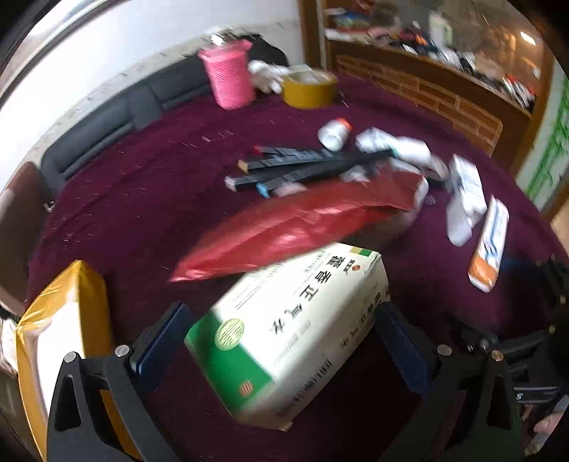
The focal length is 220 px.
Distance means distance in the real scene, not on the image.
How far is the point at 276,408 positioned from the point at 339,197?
0.398 ft

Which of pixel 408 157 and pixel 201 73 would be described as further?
pixel 201 73

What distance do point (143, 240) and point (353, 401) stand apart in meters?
0.258

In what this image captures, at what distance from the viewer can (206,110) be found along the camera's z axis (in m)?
0.411

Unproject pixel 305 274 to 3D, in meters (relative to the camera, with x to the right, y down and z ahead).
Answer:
(0.012, 0.019, 0.117)

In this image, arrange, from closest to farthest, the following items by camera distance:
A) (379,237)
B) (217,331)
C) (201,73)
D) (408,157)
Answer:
(217,331), (379,237), (408,157), (201,73)

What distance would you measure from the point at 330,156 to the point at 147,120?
1280 millimetres

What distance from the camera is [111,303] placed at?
17.2cm

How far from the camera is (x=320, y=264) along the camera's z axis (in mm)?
118

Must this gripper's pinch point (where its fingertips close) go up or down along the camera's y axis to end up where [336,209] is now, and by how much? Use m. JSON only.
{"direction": "up", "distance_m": 0.051}

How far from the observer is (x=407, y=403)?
0.337 ft

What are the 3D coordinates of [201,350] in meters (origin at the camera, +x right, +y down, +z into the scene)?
(-0.047, 0.064, 0.107)

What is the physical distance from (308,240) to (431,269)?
12.3 centimetres

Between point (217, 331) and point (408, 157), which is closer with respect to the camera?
point (217, 331)

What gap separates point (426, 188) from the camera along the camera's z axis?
17.0 centimetres

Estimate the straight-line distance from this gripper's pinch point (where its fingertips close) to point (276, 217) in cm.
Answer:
4.8

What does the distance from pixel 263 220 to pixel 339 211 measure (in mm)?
46

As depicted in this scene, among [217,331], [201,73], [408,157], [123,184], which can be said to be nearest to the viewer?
[217,331]

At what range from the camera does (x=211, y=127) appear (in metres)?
0.351

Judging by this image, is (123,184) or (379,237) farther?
(123,184)

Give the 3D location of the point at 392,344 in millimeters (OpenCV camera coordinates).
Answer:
(53, 51, 87)

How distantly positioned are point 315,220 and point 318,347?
69 millimetres

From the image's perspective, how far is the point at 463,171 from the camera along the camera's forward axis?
17.7cm

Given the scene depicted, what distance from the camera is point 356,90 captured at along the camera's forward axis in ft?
1.277

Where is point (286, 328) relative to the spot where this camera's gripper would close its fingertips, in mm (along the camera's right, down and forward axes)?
(2, 7, -34)

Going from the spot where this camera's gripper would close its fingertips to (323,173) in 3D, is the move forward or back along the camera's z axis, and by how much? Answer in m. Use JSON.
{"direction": "forward", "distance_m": 0.088}

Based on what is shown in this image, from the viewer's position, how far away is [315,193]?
0.452ft
